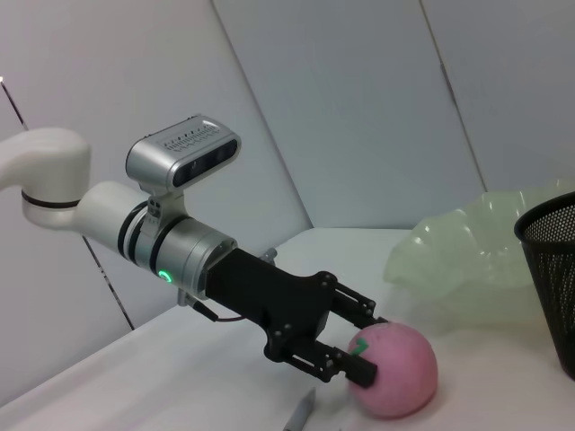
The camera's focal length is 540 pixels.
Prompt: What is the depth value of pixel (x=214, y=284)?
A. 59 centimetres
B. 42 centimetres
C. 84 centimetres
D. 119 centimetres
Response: B

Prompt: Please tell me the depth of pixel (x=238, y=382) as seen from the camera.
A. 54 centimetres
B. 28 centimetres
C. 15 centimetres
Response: A

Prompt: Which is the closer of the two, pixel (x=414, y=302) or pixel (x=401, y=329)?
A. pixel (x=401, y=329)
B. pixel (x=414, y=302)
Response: A

